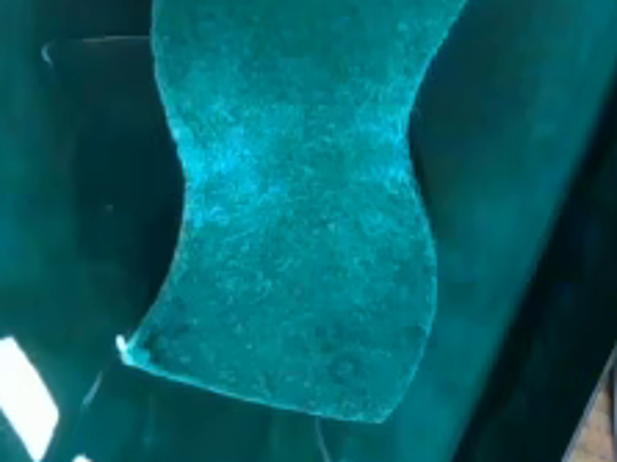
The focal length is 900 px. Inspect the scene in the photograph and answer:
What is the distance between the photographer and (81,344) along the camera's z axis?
0.231m

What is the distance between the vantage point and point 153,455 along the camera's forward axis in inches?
9.43

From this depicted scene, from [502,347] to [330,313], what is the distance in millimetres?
61

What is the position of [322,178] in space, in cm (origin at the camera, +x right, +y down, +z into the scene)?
(0.2, -1.1, 19.9)

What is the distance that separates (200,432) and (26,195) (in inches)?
3.08

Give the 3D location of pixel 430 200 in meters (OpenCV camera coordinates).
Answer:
(0.030, -0.008, 0.235)

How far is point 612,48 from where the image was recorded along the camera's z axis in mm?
231

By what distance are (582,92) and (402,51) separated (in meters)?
0.060

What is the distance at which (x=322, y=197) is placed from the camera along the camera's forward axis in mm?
200

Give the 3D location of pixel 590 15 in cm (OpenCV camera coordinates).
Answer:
(6.8, -5.3, 22.9)

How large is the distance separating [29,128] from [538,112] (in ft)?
0.418

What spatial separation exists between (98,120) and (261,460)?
0.101 metres

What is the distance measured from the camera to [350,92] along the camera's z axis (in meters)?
0.196

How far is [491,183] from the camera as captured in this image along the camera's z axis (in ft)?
0.771

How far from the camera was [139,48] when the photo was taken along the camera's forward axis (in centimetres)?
21.8

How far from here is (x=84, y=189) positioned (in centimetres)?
22.3

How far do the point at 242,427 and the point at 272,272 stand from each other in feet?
0.194

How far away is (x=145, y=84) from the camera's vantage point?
220mm

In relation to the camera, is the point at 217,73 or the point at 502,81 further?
the point at 502,81
